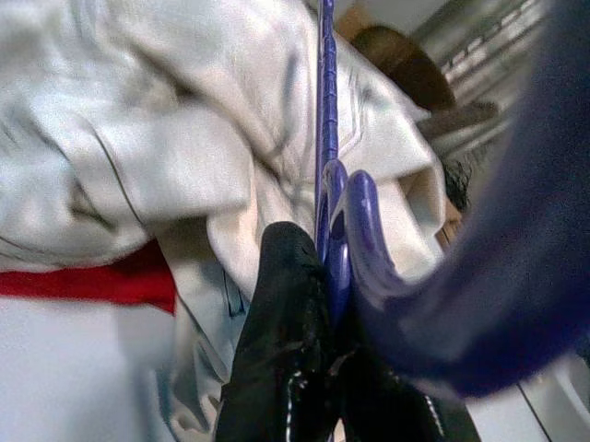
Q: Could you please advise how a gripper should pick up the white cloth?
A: Pinch a raised fold gently and lift slowly so that the cloth doesn't snag or drag other things along.
Q: What distance separates the point at 483,337 from the camera in cm?
A: 5.1
Q: Compute the depth of the spot seen at 348,229 in camera coordinates. Answer in cm.
A: 7.1
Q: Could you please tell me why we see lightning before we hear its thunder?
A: Light travels through air far faster than sound, so the flash reaches us first.
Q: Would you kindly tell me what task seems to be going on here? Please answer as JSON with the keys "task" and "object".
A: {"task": "gripping or handling an object", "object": "glossy purple item"}
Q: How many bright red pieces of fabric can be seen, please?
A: Just one
Q: Compute the depth of the point at 402,290 in camera coordinates. Answer in cm.
A: 6.2
Q: Let me know the depth of the point at 35,418. Answer in cm.
A: 13.7
